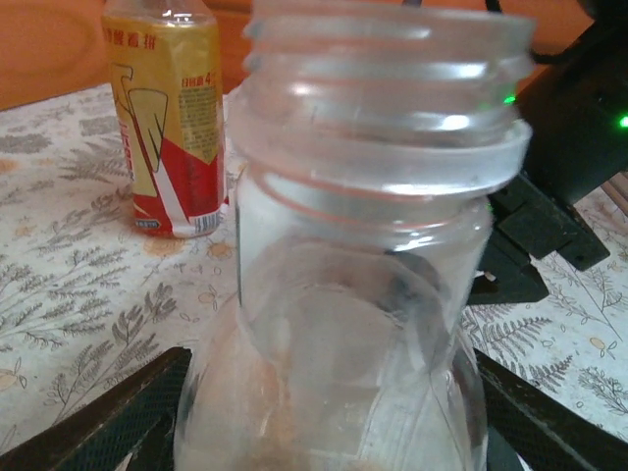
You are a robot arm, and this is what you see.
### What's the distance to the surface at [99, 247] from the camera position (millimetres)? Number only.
257

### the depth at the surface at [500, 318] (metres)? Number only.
0.238

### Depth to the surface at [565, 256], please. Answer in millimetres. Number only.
158

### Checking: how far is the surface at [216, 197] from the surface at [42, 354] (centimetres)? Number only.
13.5

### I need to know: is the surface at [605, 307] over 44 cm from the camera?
No

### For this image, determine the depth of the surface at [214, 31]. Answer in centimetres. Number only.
22.2

